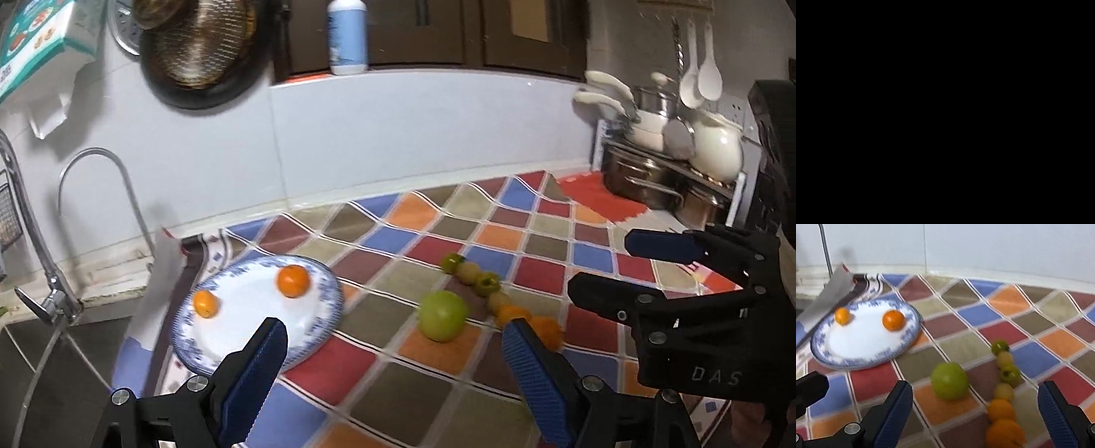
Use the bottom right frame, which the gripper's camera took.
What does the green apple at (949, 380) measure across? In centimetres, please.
It measures about 4.4 centimetres.
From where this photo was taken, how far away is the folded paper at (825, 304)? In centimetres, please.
It's roughly 44.1 centimetres from the lens.
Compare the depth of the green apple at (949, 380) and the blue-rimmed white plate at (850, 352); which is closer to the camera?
Should be the green apple.
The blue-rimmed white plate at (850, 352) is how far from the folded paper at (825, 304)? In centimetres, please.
About 19.5 centimetres.
